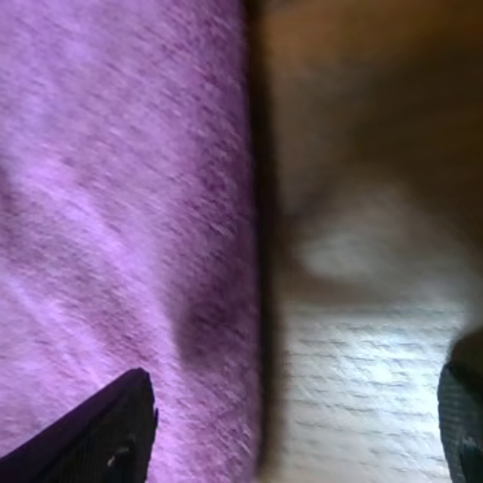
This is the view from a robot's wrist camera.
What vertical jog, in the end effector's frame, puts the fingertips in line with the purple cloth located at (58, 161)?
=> up 0.038 metres
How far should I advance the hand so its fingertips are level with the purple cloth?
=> 0.056 metres
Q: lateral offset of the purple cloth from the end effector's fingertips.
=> left 0.070 metres
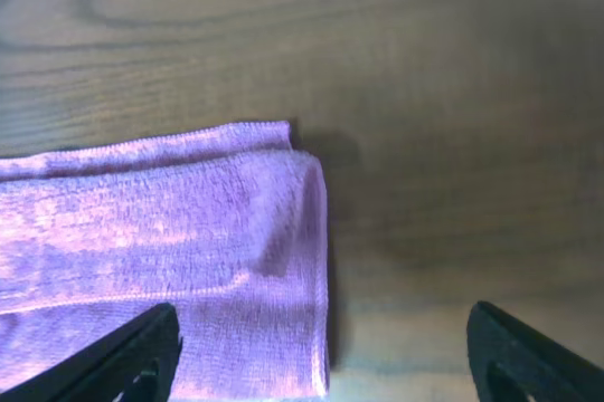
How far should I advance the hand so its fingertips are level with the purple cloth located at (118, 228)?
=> 0.085 metres
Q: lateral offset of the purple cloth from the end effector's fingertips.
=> left 0.100 metres
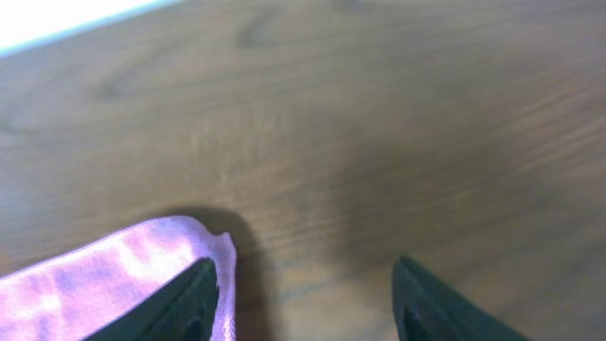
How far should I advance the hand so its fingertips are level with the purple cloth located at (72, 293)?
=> 0.084 metres
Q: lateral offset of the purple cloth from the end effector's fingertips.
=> left 0.159 metres
